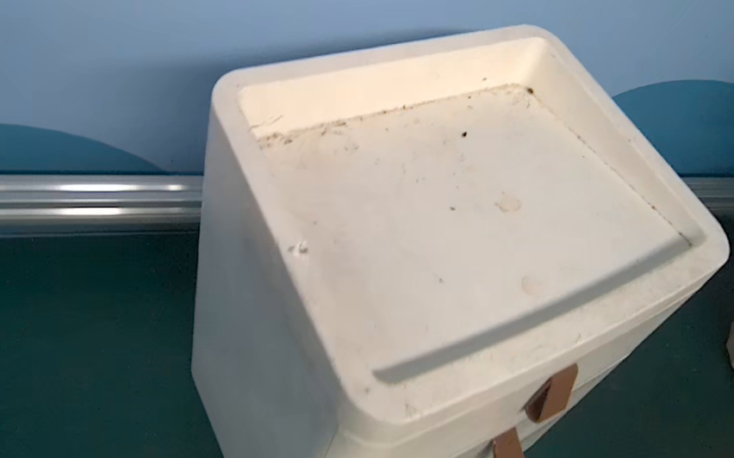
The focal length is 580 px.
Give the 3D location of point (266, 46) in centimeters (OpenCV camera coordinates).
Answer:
(-8.8, -14.4, 47.8)

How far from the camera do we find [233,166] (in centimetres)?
28.8

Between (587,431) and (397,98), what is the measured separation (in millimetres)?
357

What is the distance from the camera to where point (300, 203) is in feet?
1.029

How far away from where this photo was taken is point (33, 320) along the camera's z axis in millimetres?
477

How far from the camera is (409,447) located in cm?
27.9

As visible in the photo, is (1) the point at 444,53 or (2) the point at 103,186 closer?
(1) the point at 444,53

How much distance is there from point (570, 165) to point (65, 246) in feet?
1.457

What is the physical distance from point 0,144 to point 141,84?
137mm

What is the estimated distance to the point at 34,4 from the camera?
1.301 ft

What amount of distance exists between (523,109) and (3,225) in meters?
0.429

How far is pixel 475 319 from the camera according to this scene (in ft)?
0.990

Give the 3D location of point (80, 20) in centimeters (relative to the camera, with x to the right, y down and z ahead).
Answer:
(-22.3, -15.1, 41.5)

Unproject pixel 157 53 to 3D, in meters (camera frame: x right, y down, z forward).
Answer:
(-0.175, -0.135, 0.454)

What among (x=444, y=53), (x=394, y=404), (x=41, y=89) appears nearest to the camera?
(x=394, y=404)

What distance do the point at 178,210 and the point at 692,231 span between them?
392 mm

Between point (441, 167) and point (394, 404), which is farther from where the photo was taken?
point (441, 167)

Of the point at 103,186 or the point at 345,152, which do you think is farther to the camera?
the point at 103,186

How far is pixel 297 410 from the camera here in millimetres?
307

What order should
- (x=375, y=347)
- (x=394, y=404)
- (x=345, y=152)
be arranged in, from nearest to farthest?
(x=394, y=404) < (x=375, y=347) < (x=345, y=152)

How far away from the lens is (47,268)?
1.670 feet

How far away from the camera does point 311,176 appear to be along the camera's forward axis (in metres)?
0.327

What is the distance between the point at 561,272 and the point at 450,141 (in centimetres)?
10.1
